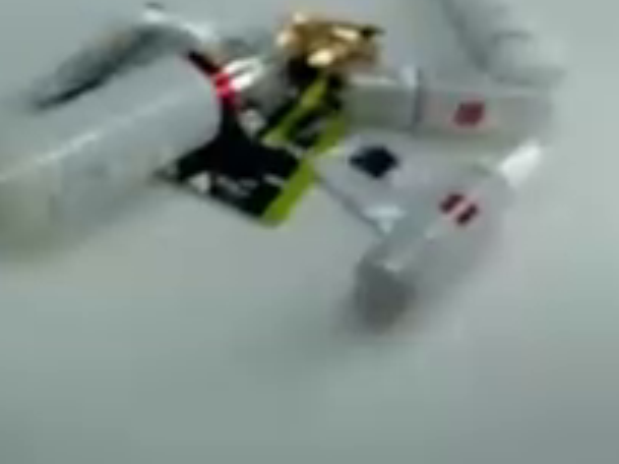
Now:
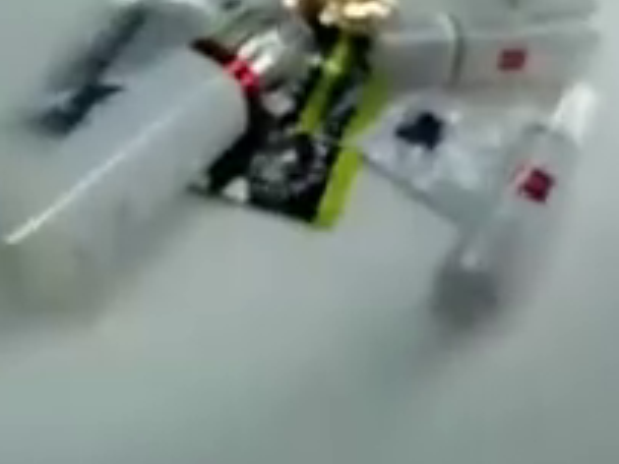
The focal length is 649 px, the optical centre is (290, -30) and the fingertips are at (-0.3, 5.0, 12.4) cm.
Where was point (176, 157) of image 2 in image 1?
[152, 142]
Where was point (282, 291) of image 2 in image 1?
[225, 268]
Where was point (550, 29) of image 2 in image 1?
[512, 91]
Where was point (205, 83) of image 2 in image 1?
[189, 86]
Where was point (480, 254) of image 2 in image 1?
[404, 263]
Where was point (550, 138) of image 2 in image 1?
[492, 181]
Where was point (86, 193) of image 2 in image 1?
[68, 156]
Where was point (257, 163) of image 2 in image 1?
[222, 164]
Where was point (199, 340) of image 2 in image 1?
[141, 293]
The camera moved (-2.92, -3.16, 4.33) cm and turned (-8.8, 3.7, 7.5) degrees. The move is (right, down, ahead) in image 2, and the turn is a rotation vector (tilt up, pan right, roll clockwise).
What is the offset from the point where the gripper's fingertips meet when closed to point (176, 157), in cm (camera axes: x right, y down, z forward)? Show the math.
Match in image 1: (152, 142)
Lens distortion: small
With the camera's turn undone = (152, 142) rotated by (8.8, -3.7, -7.5) degrees = (129, 59)
Disparity in y = 59 - 157 = -98 px
Pixels from centre = 59 - (-30) = 89 px
Depth = (focal length · move down - pixels from centre · move ahead) / disparity = (649 · (-3.16) - 89 · 4.33) / (-98) = (-2050.84 - 385.37) / (-98) = -2436.21 / (-98) = 24.9 cm
Right of the camera ≈ -4.6 cm
Down from the camera ≈ 7.5 cm
Offset = (right, down, depth) - fingertips = (-4.6, 7.5, 24.9) - (-0.3, 5.0, 12.4) = (-4.3, 2.5, 12.5) cm
Between the fingers? no
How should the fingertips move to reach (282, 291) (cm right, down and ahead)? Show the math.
Match in image 1: (225, 268)
Lens distortion: noticeable, but triangulation still works here
With the camera's turn undone = (225, 268) rotated by (8.8, -3.7, -7.5) degrees = (219, 164)
Disparity in y = 164 - 291 = -127 px
Pixels from centre = 164 - (-30) = 194 px
Depth = (focal length · move down - pixels from centre · move ahead) / disparity = (649 · (-3.16) - 194 · 4.33) / (-127) = (-2050.84 - 840.02) / (-127) = -2890.86 / (-127) = 22.8 cm
Right of the camera ≈ -0.3 cm
Down from the camera ≈ 12.3 cm
Offset = (right, down, depth) - fingertips = (-0.3, 12.3, 22.8) - (-0.3, 5.0, 12.4) = (0.0, 7.3, 10.4) cm
Between the fingers? no
